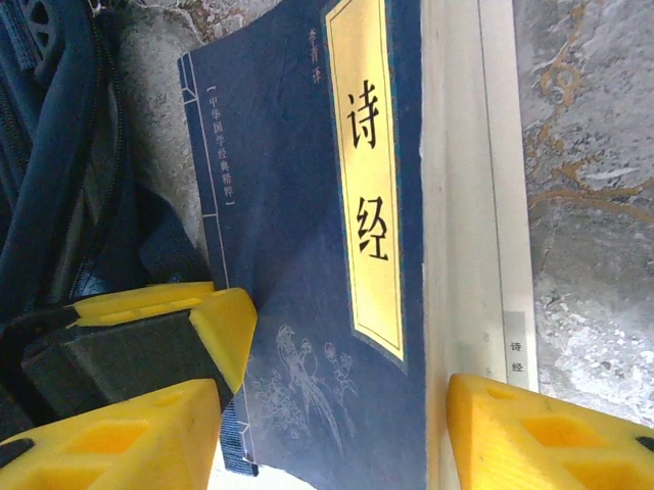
[request] Who is nearer to the camera, the yellow title strip @ column 368, row 185 or the surface at column 139, row 188?
[reply] the yellow title strip @ column 368, row 185
[request] Find the distance between the surface at column 119, row 219 and the camera. No need to be exact. Spell it out.
[reply] one hundred eighty-five millimetres
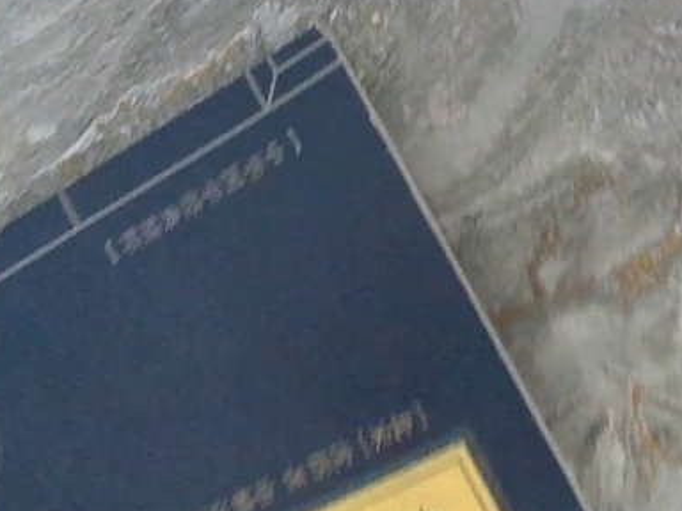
[request] Who is nearer to the camera, the surface at column 109, row 89 or the surface at column 411, row 298?
[reply] the surface at column 411, row 298
[request] Find the distance between the blue book @ column 190, row 449 and the camera. No need to be exact. Spell it out.
[reply] one hundred forty-eight millimetres
